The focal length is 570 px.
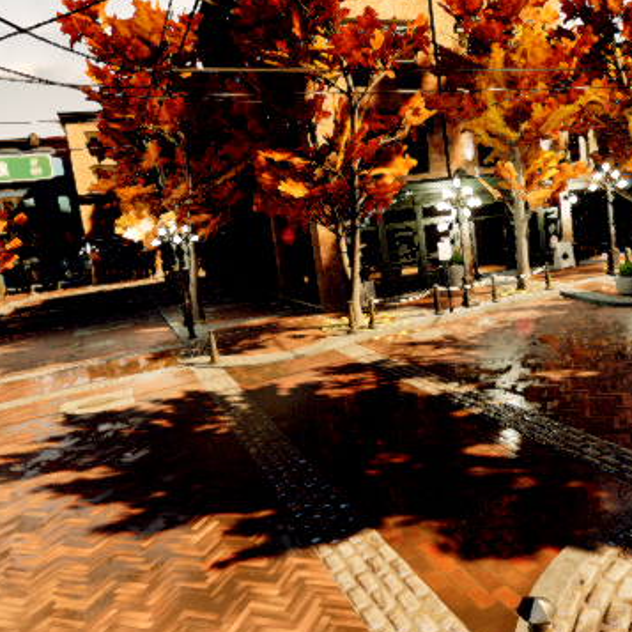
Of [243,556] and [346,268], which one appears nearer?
[243,556]

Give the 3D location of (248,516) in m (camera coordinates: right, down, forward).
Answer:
(-0.68, 2.15, 6.52)

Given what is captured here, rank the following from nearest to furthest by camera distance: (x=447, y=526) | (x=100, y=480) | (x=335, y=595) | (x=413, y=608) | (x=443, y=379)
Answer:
(x=413, y=608), (x=335, y=595), (x=447, y=526), (x=100, y=480), (x=443, y=379)

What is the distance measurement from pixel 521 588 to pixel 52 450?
26.0ft

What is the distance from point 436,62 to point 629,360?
12.7 m

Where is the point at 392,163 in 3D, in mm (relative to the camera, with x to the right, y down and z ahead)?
(2140, -4203, 15097)

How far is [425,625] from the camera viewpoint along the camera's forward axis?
4.31 metres

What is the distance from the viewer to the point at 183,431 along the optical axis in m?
9.74

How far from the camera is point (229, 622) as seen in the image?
191 inches

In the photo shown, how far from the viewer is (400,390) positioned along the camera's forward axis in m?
9.88

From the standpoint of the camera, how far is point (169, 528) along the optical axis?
6.58 m

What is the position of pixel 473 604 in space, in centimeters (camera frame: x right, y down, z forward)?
(124, 221, 442)

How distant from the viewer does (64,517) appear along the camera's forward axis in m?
7.34

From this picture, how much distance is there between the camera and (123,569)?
5.96 m

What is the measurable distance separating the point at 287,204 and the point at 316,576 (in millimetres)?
10100

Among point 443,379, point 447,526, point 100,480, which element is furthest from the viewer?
point 443,379

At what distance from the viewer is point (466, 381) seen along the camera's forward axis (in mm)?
9788

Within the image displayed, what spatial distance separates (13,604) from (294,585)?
8.56 feet

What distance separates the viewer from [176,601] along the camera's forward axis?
5.28 metres

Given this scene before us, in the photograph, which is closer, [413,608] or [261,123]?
[413,608]

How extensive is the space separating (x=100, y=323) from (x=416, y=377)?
19.0 m

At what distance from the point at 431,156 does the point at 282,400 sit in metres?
12.5

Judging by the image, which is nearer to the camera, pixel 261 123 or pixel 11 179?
pixel 11 179
